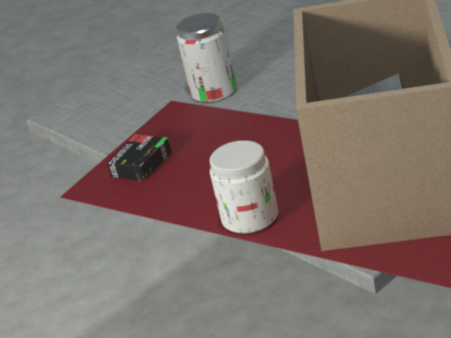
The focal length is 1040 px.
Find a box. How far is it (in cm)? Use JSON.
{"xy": [139, 158], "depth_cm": 162.4}
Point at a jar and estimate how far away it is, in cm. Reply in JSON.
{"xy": [206, 57], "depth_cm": 174.6}
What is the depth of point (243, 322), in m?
2.48
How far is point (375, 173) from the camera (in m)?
1.31
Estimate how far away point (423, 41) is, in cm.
152.5
